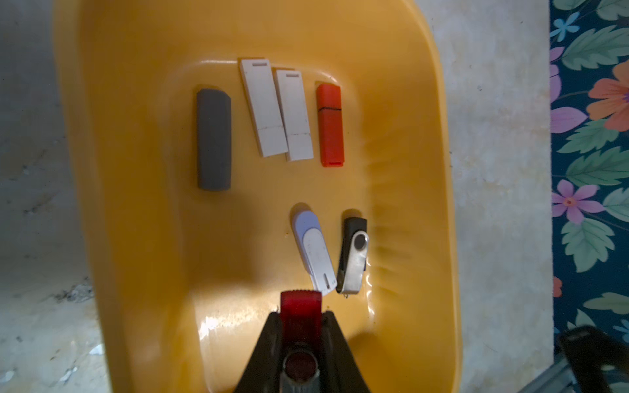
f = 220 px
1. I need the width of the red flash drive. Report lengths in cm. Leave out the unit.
1.5
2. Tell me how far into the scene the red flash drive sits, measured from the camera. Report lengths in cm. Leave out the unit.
8.0
